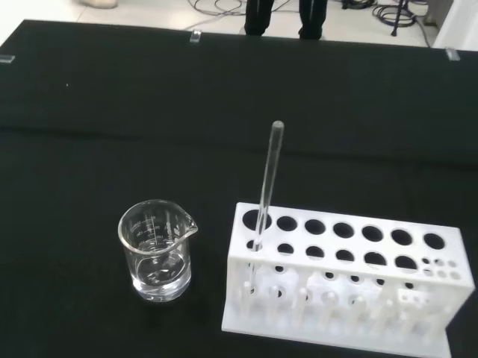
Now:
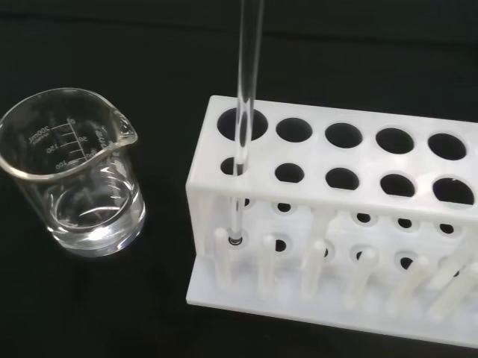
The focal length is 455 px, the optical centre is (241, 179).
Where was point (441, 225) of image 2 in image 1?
[377, 280]
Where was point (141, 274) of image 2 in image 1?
[191, 313]
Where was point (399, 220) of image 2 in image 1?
[351, 277]
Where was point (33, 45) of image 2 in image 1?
[101, 156]
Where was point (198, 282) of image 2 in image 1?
[228, 317]
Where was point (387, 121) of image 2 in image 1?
[339, 219]
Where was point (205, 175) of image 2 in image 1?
[238, 250]
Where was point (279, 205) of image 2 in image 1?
[276, 267]
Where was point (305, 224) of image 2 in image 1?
[293, 280]
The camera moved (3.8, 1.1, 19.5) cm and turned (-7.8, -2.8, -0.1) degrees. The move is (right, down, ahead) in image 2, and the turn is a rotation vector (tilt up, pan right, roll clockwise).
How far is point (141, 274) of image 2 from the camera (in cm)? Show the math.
Match in image 1: (191, 313)
Lens distortion: small
Corrected for the turn = (191, 313) rotated by (7.8, 2.8, 0.1) degrees = (214, 247)
Shift in x = 214 - 141 = 73 px
Pixels from centre = 214 - 241 = -27 px
Depth = (focal length * move right - pixels from centre * move ahead) / shift = (455 * 3.8 - (-27) * 19.5) / 73 = (1729 - (-526.5)) / 73 = 2255.5 / 73 = 30.9 cm
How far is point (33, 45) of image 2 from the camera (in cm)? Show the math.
Match in image 1: (101, 156)
Lens distortion: small
Corrected for the turn = (101, 156) rotated by (7.8, 2.8, 0.1) degrees = (123, 94)
Shift in x = 123 - 33 = 90 px
Pixels from centre = 123 - 241 = -118 px
Depth = (focal length * move right - pixels from centre * move ahead) / shift = (455 * 3.8 - (-118) * 19.5) / 90 = (1729 - (-2301)) / 90 = 4030 / 90 = 44.8 cm
